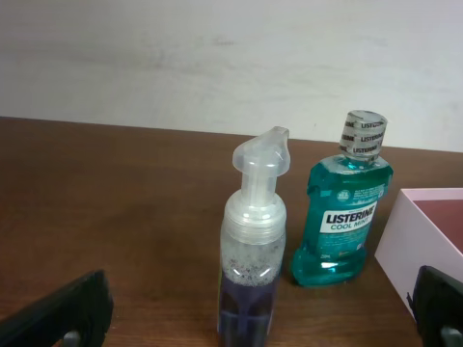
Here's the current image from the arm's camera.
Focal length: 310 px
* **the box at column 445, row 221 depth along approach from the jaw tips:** 20.4 cm.
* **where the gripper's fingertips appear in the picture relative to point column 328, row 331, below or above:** Above.
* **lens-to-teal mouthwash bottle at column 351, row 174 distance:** 24.6 cm.
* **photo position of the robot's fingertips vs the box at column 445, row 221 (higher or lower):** Lower.
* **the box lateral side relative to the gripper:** Right.
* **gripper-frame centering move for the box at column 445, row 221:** Right 19.0 cm and down 11.8 cm.
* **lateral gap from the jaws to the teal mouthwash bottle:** Right 6.8 cm.
